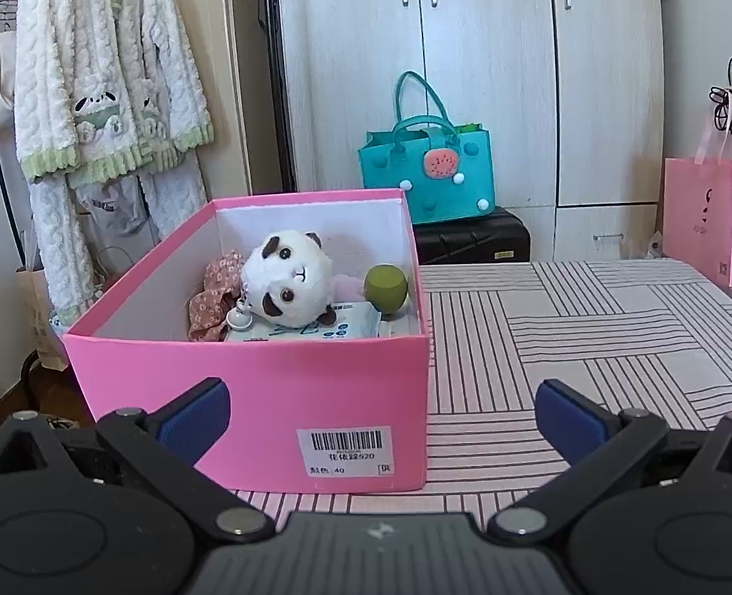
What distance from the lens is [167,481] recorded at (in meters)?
0.071

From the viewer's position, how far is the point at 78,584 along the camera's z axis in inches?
1.73

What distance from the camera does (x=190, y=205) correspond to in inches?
51.17

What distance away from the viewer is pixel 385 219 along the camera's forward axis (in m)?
0.480

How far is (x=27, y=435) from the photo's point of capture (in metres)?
0.077

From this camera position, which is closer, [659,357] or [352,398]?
[352,398]

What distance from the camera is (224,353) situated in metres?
0.221

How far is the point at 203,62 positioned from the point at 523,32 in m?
0.881

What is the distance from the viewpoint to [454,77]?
1096mm

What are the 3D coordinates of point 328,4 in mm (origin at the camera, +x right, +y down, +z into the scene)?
(-99, -726, 1024)

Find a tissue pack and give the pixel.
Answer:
(305, 332)

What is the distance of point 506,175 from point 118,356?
1.156 m

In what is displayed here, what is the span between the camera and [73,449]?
8.0 centimetres

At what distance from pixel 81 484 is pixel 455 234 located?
1.039 m

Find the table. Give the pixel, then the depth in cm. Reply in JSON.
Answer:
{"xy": [598, 351], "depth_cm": 38.0}

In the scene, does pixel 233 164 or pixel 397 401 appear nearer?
pixel 397 401

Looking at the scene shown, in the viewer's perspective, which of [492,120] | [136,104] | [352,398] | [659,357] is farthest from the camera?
[492,120]

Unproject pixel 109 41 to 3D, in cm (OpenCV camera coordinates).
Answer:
(-58.6, -56.7, 84.7)

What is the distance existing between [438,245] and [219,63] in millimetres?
802
